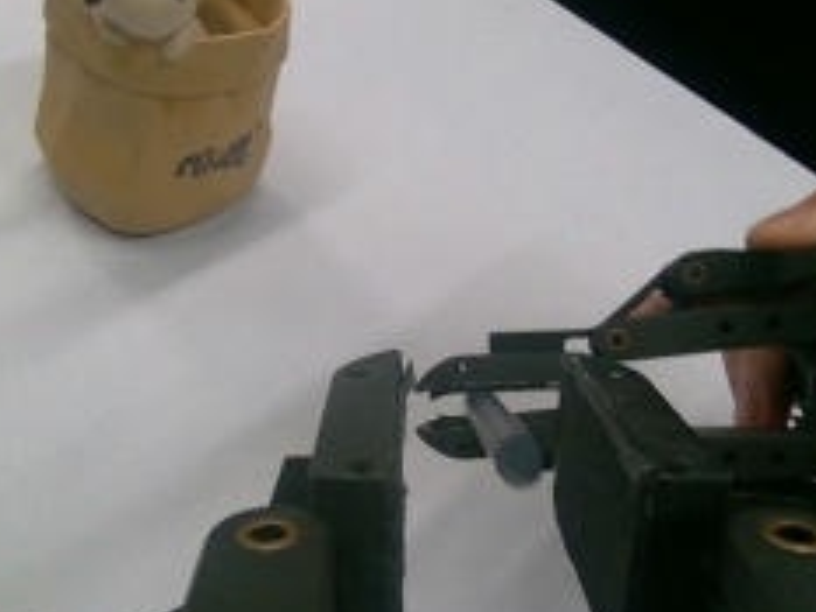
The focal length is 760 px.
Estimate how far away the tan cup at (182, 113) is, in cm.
25.9
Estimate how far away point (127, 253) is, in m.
0.276
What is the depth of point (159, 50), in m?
0.225
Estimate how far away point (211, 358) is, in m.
0.261
